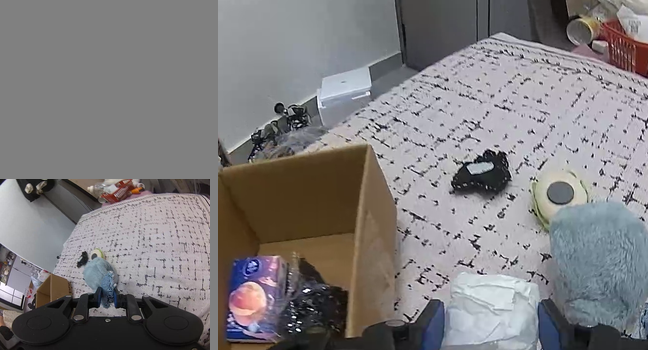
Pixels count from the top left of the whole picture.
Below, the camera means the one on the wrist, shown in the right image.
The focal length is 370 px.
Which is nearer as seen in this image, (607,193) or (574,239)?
(574,239)

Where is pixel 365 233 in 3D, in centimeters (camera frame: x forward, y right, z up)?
(22.4, -4.3, -3.6)

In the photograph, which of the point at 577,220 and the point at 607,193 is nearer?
the point at 577,220

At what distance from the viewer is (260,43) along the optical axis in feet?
3.866

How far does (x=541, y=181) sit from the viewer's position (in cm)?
32.6

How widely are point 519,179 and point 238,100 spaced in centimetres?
120.8

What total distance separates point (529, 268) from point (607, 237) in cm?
9.1

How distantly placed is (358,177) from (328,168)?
0.027 meters

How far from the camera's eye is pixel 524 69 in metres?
0.532

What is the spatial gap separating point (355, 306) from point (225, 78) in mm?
1265

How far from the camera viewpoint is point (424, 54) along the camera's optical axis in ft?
5.313

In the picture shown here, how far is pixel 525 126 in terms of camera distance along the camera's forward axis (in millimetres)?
431

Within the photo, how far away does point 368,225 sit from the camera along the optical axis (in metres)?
0.234

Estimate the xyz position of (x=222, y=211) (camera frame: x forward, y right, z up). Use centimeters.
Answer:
(29.1, -19.4, -2.6)

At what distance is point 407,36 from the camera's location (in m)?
1.637

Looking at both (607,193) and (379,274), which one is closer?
(379,274)

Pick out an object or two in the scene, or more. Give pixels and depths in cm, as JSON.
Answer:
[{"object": "glossy printed pack", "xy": [252, 303], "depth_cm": 26.2}]

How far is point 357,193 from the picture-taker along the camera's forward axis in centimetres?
31.0
